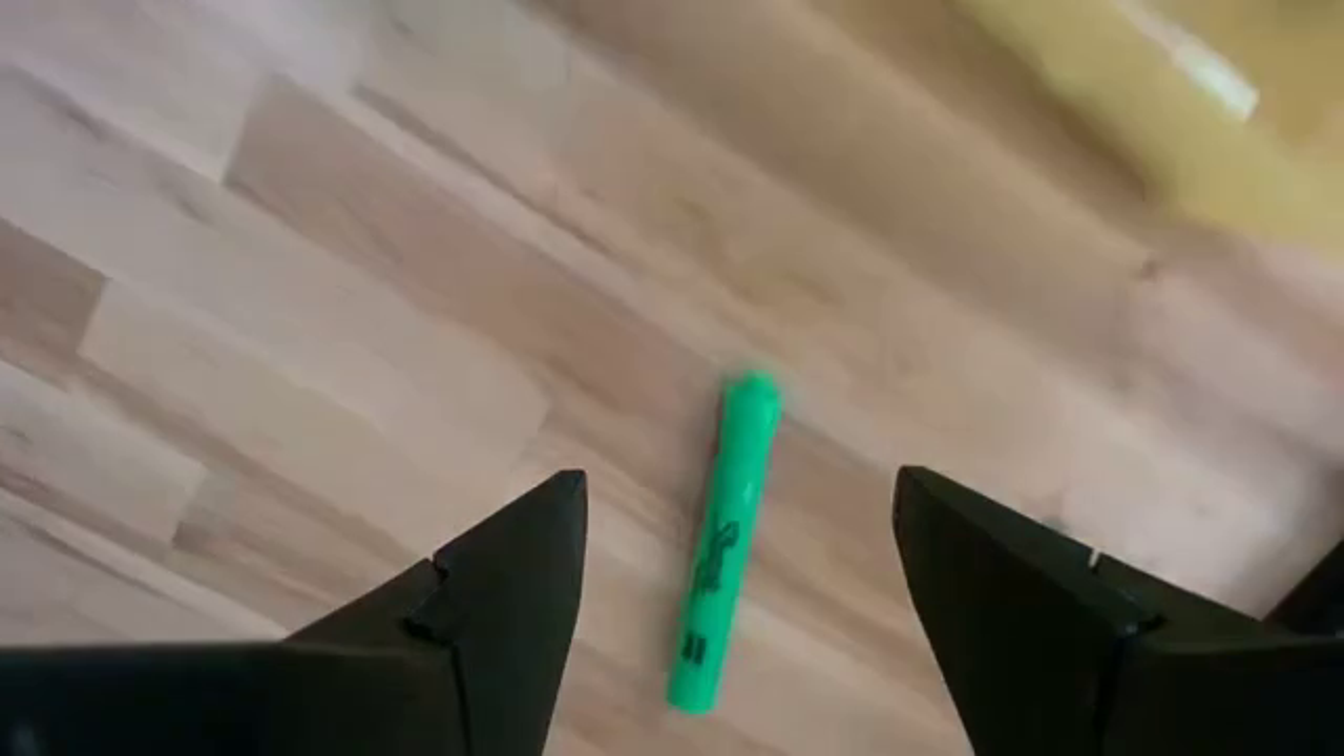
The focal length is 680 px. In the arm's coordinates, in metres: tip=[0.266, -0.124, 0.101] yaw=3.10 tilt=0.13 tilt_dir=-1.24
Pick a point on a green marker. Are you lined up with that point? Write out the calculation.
Green marker: at (721, 538)
Where the gripper would land: (733, 352)
Error right in the picture ≈ -0.003 m
Error up in the picture ≈ -0.062 m
Picture right, in the arm's axes = (cos(yaw), sin(yaw)) = (cos(3.10), sin(3.10)) = (-0.999, 0.042)
Picture up, in the arm's axes = (-sin(yaw), cos(yaw)) = (-0.042, -0.999)
Move = error right × picture right + error up × picture up = -0.003 × (-0.999, 0.042) + (-0.062) × (-0.042, -0.999) = (0.006, 0.062) m
New position = tip + move = (0.266, -0.124) + (0.006, 0.062) = (0.272, -0.062) m
Distance to move = √(0.006² + 0.062²) = 0.062 m
Lined up (within 0.02 m)? 0.062 ≥ 0.02, so no
